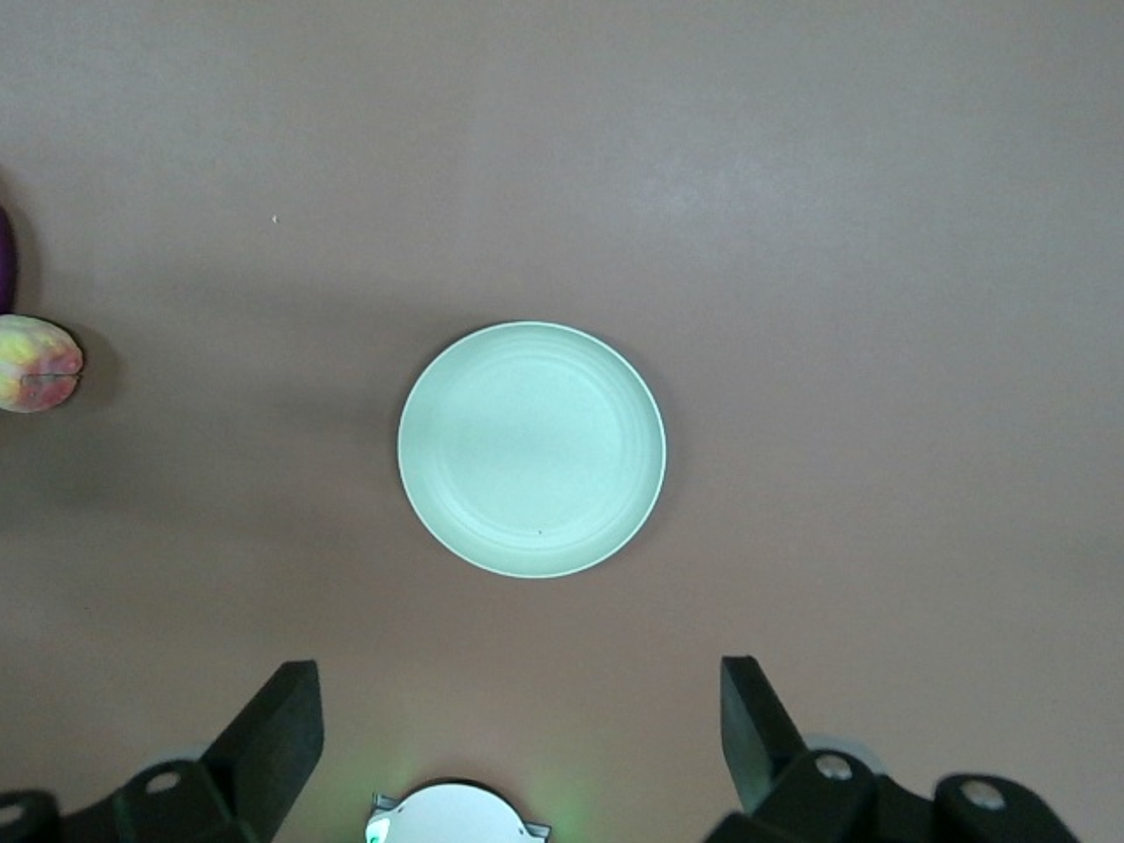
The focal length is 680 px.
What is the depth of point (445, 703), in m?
0.66
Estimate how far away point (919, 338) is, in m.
0.56
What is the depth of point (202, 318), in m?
0.57
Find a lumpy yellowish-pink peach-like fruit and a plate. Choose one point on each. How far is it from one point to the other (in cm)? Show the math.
Lumpy yellowish-pink peach-like fruit: pixel (41, 355), depth ~ 53.4 cm
Plate: pixel (533, 448), depth ~ 58.4 cm
Difference in the image plane ~ 39.5 cm
Depth difference = 58.4 - 53.4 = 5.0 cm
Total distance = sqrt(difference in the image plane**2 + depth difference**2) = sqrt(39.5**2 + 5.0**2) = 39.8 cm
